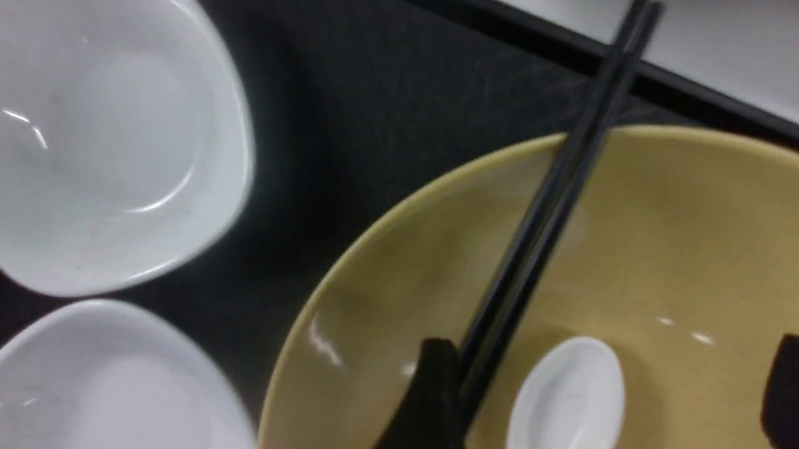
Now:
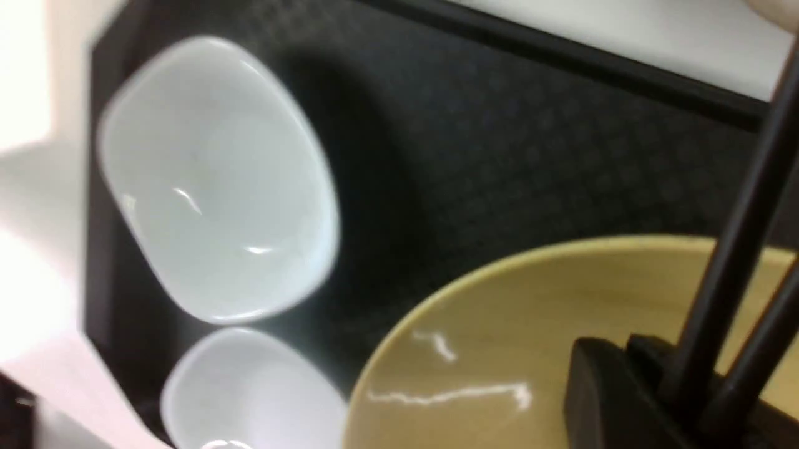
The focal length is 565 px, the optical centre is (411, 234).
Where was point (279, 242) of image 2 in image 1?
[158, 201]
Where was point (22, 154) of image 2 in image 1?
out of view
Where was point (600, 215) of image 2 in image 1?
hidden
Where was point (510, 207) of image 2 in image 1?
[432, 168]
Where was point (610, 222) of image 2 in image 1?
hidden
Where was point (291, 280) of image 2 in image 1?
[176, 239]
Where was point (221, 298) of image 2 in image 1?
[69, 265]
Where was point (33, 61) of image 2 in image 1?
out of view
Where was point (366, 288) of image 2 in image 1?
[261, 257]
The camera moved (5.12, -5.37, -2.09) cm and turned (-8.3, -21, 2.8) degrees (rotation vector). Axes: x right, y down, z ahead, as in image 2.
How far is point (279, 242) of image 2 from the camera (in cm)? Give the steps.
Match in image 1: (158, 201)
Lens distortion: small
Without the rotation = (158, 201) rotated by (8.3, 21, -2.8) degrees = (375, 130)
Disparity in y = 130 - 242 = -112 px
Pixels from centre = 130 - 234 = -104 px
Depth = (focal length * move down - pixels from centre * move ahead) / disparity = (565 * (-5.37) - (-104) * (-2.09)) / (-112) = (-3034.05 - 217.36) / (-112) = -3251.41 / (-112) = 29.0 cm
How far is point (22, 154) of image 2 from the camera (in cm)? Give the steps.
Match in image 1: out of view, so can't triangulate
Estimated depth: about 37.1 cm
